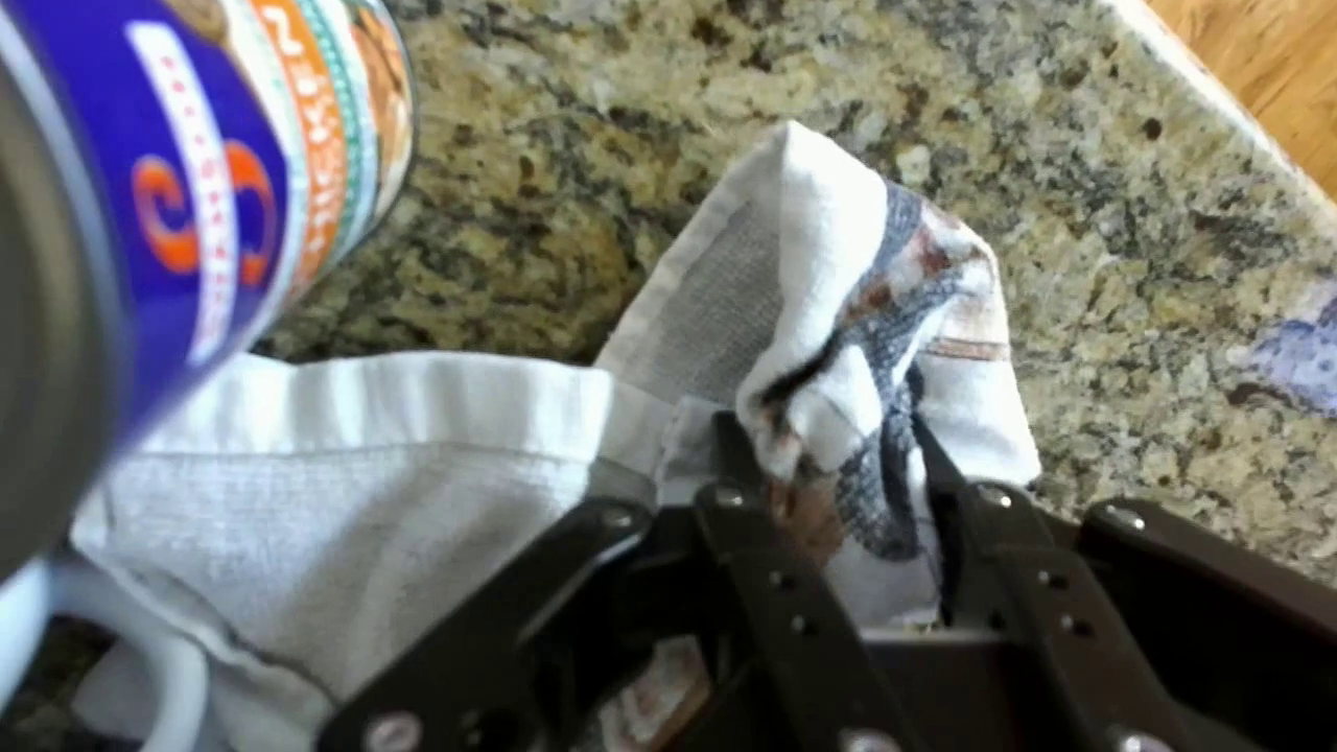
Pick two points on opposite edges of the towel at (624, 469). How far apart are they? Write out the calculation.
Physical size: about 18.2 cm
Opposite edges: (206, 650), (1004, 307)
Apparent size = sqrt((1004 - 206)^2 + (650 - 307)^2) = 869 px
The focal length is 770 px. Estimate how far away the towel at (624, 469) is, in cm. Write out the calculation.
Depth = focal length * physical size / apparent size = 770 * 18.2 / 869 = 16.1 cm
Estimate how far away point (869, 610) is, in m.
0.137
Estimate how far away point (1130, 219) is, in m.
0.184
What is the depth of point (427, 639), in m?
0.093
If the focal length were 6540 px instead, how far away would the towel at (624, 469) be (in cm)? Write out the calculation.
Depth = focal length * physical size / apparent size = 6540 * 18.2 / 869 = 137.0 cm
